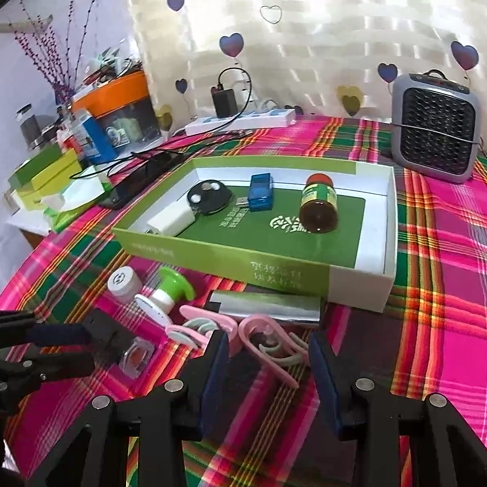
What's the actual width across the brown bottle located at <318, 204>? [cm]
2.9
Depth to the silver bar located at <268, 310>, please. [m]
0.155
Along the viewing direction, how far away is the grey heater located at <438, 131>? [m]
0.207
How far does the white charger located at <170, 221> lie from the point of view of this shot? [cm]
22.0
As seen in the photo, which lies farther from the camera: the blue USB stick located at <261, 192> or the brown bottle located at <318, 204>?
blue USB stick
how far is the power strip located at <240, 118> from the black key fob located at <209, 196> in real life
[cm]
32.4
